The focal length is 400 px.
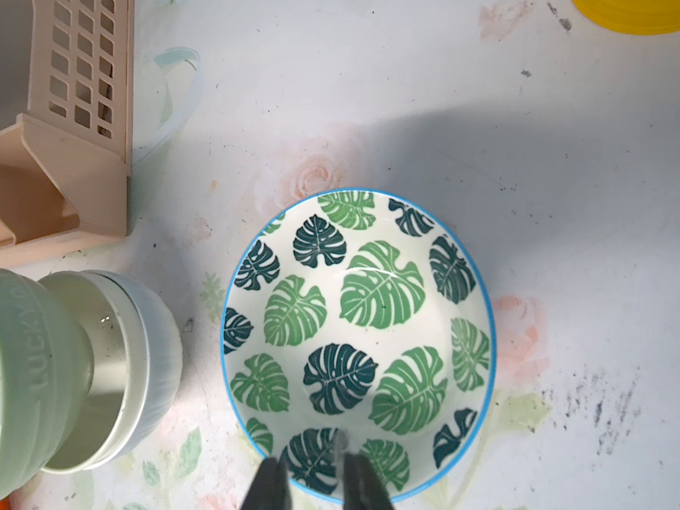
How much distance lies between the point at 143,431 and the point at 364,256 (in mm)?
171

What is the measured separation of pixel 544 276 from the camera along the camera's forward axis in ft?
0.77

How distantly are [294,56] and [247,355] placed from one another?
220mm

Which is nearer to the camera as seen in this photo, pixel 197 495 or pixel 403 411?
pixel 403 411

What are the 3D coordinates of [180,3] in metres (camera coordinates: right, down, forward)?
(-0.150, -0.220, 0.356)

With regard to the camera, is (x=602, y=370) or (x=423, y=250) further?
(x=602, y=370)

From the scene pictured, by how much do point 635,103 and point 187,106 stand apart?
0.31m

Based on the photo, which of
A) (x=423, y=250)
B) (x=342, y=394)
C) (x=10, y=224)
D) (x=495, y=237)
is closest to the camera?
(x=423, y=250)

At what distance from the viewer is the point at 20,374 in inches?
6.58

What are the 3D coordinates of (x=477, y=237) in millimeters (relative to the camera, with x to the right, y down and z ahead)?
(81, -10, 248)

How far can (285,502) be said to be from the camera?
83 mm

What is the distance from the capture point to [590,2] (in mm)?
235

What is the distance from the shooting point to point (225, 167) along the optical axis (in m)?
0.31

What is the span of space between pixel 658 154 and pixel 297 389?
0.22m

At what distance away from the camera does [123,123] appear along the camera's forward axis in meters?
0.35

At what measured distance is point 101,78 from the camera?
32.5 centimetres

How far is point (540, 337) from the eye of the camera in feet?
0.76

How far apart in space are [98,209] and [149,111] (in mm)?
102

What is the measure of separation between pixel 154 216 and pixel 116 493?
0.691ft

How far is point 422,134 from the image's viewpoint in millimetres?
266

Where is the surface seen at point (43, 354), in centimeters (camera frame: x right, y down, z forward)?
(-14.1, 4.4, 17.9)

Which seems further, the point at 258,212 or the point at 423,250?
the point at 258,212

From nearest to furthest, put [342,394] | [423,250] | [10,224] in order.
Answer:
1. [423,250]
2. [342,394]
3. [10,224]
